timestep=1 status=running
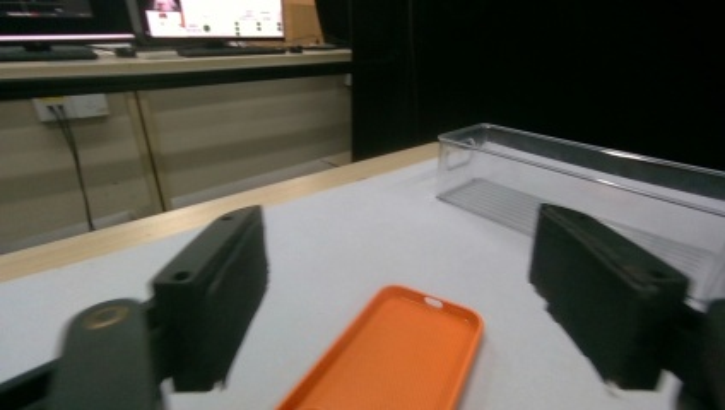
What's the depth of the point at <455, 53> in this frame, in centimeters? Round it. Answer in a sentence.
From where the picture was taken, the point at <455, 53> is about 126 centimetres away.

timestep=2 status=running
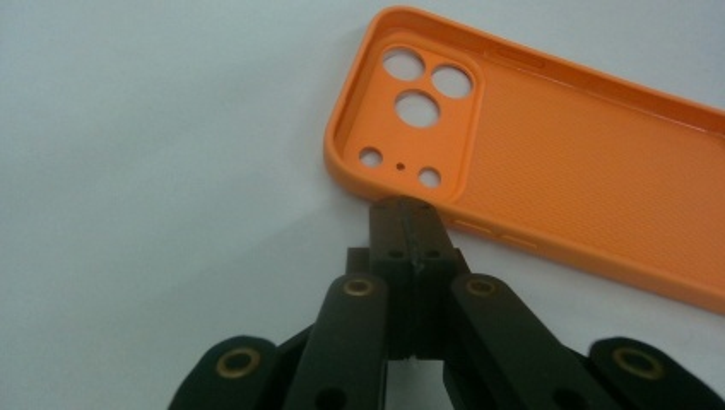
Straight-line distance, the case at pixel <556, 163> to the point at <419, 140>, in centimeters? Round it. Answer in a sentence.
The real-world distance between the case at pixel <556, 163> and the point at <419, 140> is approximately 5 centimetres.

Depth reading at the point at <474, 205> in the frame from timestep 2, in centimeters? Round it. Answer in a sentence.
The point at <474, 205> in the frame from timestep 2 appears at a camera distance of 12 centimetres.

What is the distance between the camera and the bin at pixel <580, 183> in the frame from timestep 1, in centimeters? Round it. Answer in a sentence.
Looking through the camera, the bin at pixel <580, 183> in the frame from timestep 1 is about 31 centimetres away.

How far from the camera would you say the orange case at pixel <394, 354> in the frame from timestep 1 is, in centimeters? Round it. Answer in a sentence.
Looking through the camera, the orange case at pixel <394, 354> in the frame from timestep 1 is about 22 centimetres away.

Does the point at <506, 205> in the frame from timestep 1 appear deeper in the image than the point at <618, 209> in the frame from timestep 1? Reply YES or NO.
YES

